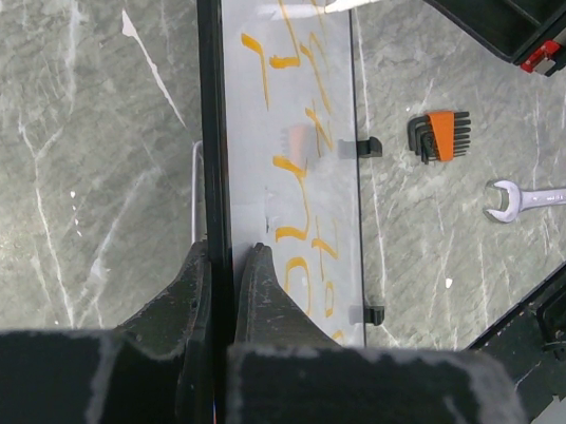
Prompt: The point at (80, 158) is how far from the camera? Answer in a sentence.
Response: Measured from the camera, the point at (80, 158) is 33.1 centimetres away.

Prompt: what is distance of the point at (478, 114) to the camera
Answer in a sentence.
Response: From the lens, the point at (478, 114) is about 49.6 centimetres away.

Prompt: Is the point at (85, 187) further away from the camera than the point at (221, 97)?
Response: Yes

